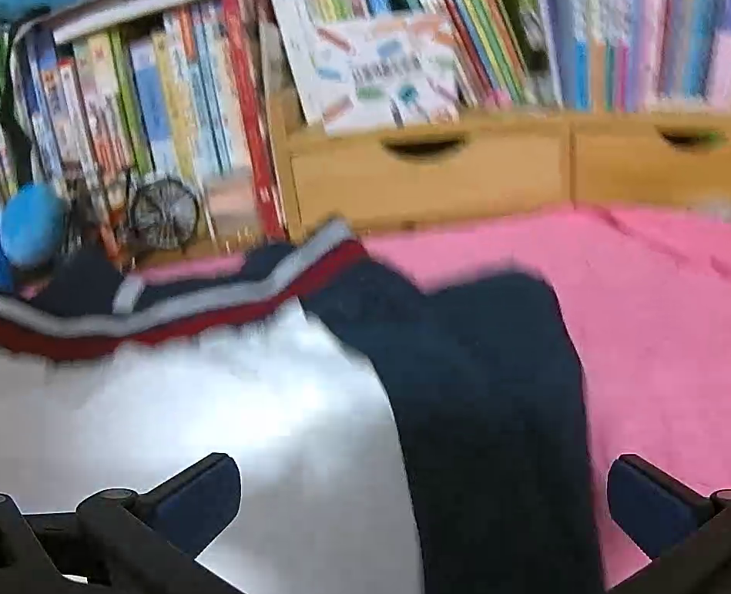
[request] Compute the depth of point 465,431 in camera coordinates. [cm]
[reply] 21.4 cm
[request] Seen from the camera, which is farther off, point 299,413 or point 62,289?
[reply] point 62,289
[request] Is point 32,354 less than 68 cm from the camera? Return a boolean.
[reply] true
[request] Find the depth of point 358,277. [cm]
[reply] 29.5 cm
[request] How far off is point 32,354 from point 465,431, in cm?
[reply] 25.6 cm
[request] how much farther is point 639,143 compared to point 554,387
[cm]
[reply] 20.5 cm
